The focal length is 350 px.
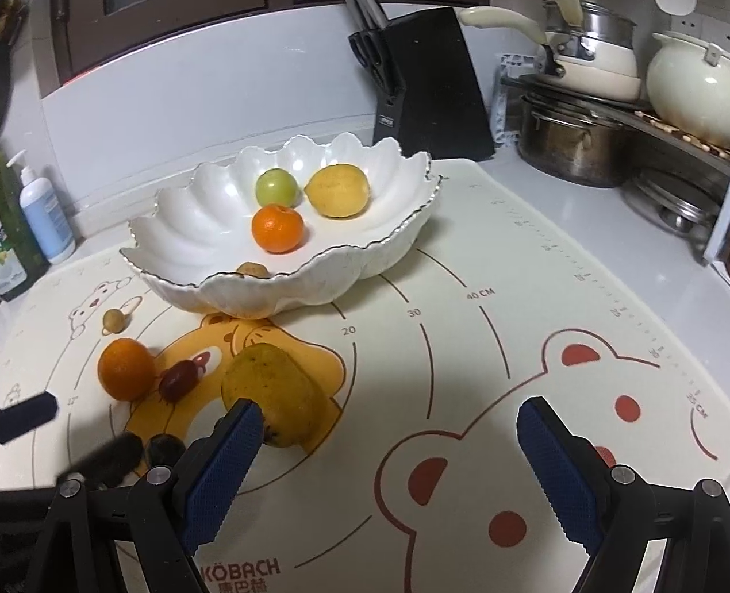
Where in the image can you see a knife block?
(424, 91)

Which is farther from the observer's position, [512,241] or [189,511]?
[512,241]

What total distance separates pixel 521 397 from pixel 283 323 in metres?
0.175

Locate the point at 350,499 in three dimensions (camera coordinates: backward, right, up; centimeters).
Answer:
(-16.0, -0.9, -10.3)

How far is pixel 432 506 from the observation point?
0.153m

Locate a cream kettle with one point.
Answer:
[698,88]

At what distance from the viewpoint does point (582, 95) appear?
34.2 centimetres

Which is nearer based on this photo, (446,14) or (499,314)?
(499,314)

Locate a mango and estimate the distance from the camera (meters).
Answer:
[273,401], 0.165 meters

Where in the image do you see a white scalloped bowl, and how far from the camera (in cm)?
[195, 229], 34.9 cm

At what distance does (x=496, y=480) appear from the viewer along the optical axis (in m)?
0.158

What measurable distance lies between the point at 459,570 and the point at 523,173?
0.491 meters

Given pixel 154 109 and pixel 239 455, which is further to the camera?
pixel 154 109

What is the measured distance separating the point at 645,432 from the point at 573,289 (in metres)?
0.140

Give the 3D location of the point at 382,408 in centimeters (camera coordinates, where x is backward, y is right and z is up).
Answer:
(-20.1, 1.0, -6.6)

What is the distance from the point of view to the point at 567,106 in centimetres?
37.5

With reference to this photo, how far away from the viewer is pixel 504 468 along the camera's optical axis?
16.3 centimetres

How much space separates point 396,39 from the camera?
1.111 feet

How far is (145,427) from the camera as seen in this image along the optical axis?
0.196 meters

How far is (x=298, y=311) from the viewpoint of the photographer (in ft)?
0.887

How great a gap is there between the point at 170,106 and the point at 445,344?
48.5 cm
